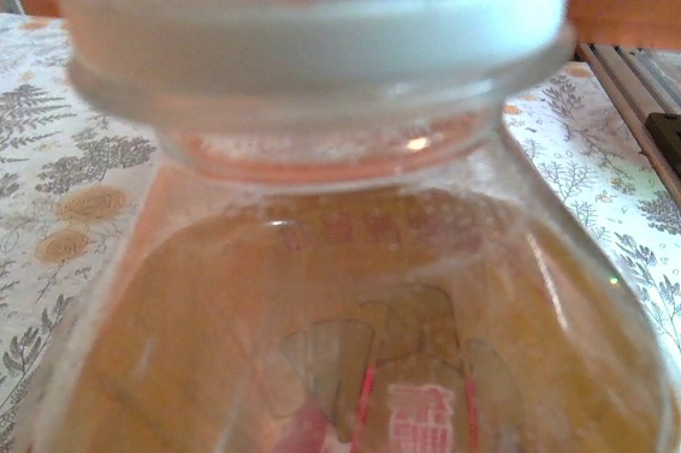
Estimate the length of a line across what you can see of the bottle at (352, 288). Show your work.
Actual span ≈ 28.5 cm
Edge pixels: (92, 288), (628, 288)
Span in the image = 628 − 92 = 536 px
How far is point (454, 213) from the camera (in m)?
0.282
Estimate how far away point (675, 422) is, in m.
0.199
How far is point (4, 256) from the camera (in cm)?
25.7
